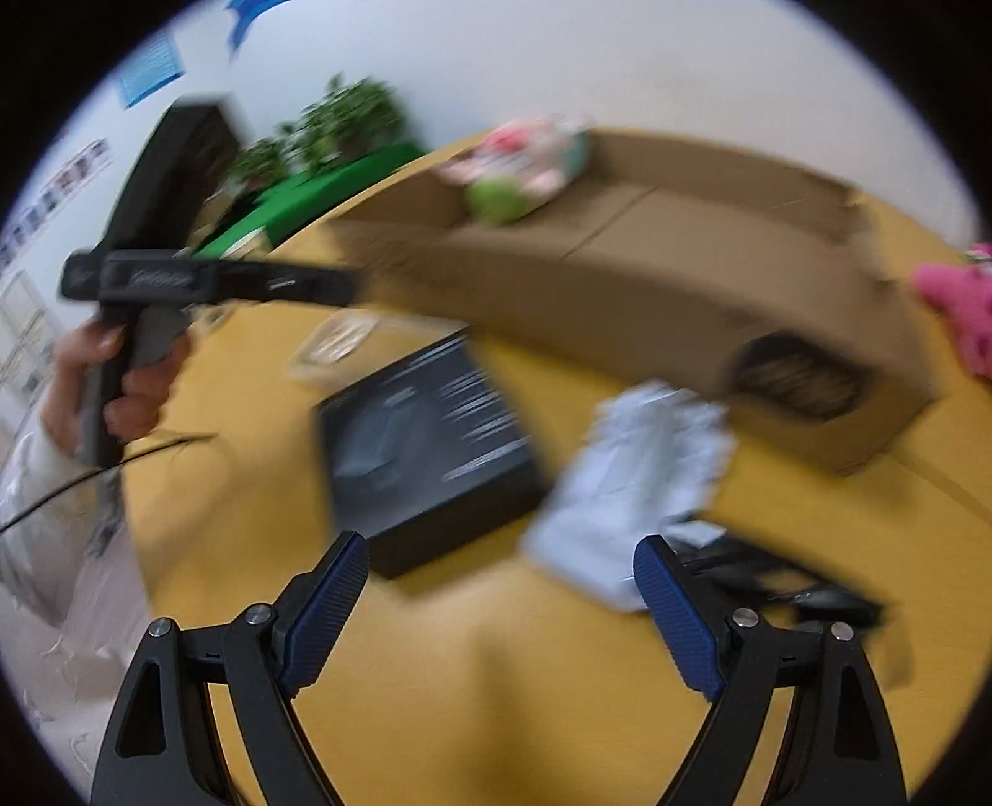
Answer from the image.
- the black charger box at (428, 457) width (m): 0.10
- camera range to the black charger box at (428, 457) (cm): 17
